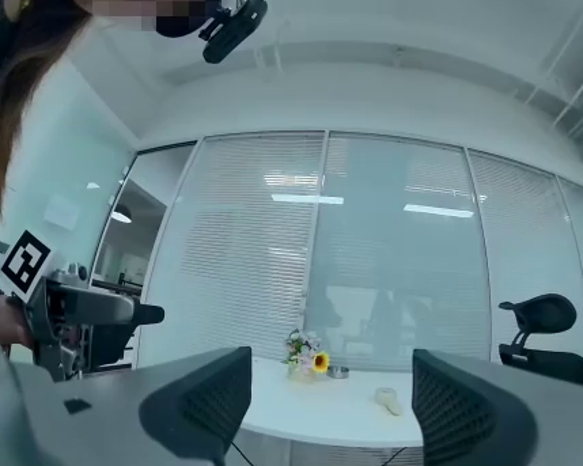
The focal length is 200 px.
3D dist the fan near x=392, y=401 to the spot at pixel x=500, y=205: 1464 mm
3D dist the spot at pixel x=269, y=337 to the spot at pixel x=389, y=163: 1334 mm
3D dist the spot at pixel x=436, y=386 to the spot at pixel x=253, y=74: 2798 mm
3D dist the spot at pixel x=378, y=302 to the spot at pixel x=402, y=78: 2187 mm
